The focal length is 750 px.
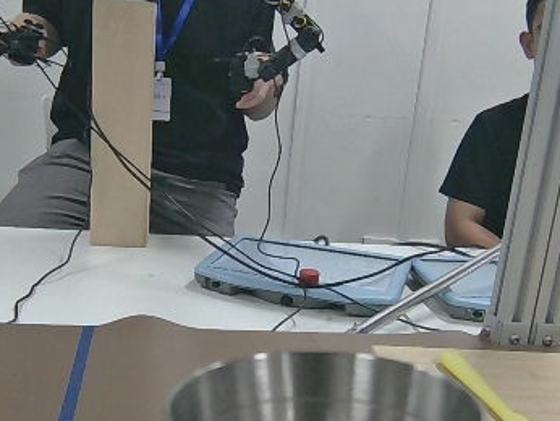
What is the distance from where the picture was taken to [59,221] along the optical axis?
143.8cm

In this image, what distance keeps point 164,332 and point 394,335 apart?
21.0 cm

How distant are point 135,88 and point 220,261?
0.314 metres

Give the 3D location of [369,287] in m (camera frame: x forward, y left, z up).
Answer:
(1.062, -0.127, -0.109)

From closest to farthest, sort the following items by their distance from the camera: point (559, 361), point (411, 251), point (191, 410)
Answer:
point (191, 410) < point (559, 361) < point (411, 251)

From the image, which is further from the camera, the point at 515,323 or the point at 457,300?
the point at 457,300

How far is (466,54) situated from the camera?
2.620 meters

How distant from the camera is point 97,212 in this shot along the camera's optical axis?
1238 mm

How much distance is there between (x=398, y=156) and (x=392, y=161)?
2.8 cm

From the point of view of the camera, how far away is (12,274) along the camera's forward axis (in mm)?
1079

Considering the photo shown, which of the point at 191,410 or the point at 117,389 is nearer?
the point at 191,410

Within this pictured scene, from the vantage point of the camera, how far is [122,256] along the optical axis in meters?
1.204

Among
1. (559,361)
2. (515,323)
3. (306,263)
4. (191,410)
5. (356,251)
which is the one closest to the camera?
(191,410)

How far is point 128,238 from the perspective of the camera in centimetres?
125.1

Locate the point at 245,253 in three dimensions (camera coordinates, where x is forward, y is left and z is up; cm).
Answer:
(116.0, 5.4, -6.6)

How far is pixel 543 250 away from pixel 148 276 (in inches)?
24.82

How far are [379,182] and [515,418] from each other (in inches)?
86.32

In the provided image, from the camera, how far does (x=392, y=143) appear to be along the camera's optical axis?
2658 millimetres

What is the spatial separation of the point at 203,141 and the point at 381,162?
1.168 metres

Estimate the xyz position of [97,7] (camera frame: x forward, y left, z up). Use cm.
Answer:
(117.0, 28.0, 31.1)

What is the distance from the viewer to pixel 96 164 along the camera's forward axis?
1.221m

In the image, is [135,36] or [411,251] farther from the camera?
[411,251]

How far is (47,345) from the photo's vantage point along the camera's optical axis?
609mm
